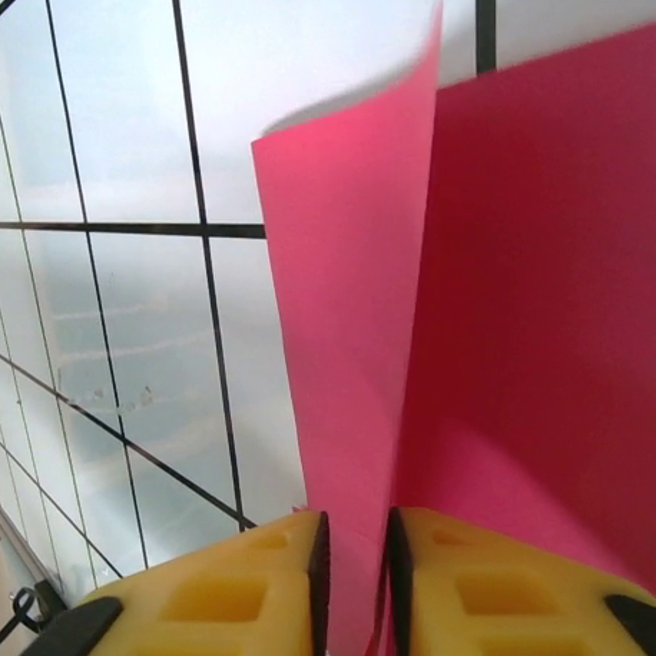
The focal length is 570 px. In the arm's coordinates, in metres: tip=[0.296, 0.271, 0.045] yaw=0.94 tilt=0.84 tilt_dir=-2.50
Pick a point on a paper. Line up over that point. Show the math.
Paper: at (534, 267)
Going straight down, the gripper lands at: (471, 473)
Error right in the picture ≈ 0.012 m
Error up in the picture ≈ 0.042 m
Picture right, in the arm's axes = (cos(yaw), sin(yaw)) = (cos(0.94), sin(0.94)) = (0.590, 0.808)
Picture up, in the arm's axes = (-sin(yaw), cos(yaw)) = (-0.808, 0.590)
Move = error right · picture right + error up · picture up = 0.012 · (0.590, 0.808) + 0.042 · (-0.808, 0.590) = (-0.027, 0.034) m
New position = tip + move = (0.296, 0.271) + (-0.027, 0.034) = (0.269, 0.305) m
Length of the move = √((-0.027)² + 0.034²) = 0.043 m
Lined up to begin with (within 0.02 m)? 0.043 ≥ 0.02, so no
